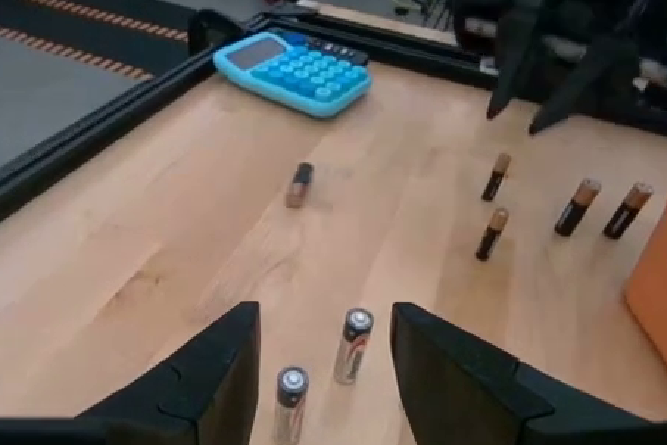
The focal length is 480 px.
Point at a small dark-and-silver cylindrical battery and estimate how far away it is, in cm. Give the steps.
Pixel: (588, 190)
Edges: (560, 235), (594, 180)
Apparent span = sqrt((594 - 560)^2 + (235 - 180)^2) = 65 px
True span ≈ 5.0 cm
Distance = focal length * true span / apparent span = 480 * 5.0 / 65 = 36.9 cm
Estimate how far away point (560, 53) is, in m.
0.358
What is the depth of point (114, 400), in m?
0.062
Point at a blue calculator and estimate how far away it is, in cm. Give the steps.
Pixel: (306, 72)
Edges: (218, 50), (364, 91)
Apparent span = sqrt((364 - 218)^2 + (91 - 50)^2) = 152 px
True span ≈ 16.9 cm
Distance = focal length * true span / apparent span = 480 * 16.9 / 152 = 53.4 cm
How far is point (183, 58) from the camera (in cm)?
256.7
